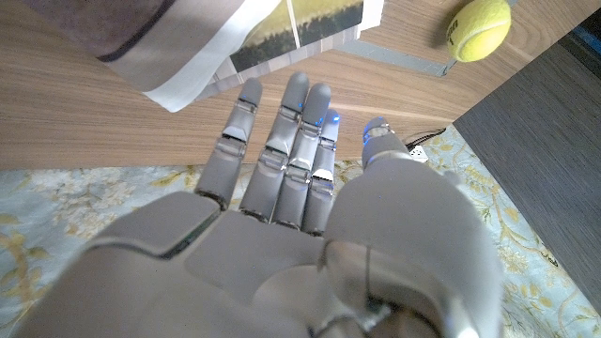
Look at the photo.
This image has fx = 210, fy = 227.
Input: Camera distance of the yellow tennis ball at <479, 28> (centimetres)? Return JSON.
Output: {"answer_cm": 25.5}
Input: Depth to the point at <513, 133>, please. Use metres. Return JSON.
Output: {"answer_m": 1.325}
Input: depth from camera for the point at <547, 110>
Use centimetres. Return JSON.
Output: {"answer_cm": 122.1}
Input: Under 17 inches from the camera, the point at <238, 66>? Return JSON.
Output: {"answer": true}
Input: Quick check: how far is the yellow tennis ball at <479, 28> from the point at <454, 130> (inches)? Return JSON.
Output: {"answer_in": 21.6}
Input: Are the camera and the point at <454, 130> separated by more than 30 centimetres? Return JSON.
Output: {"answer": true}
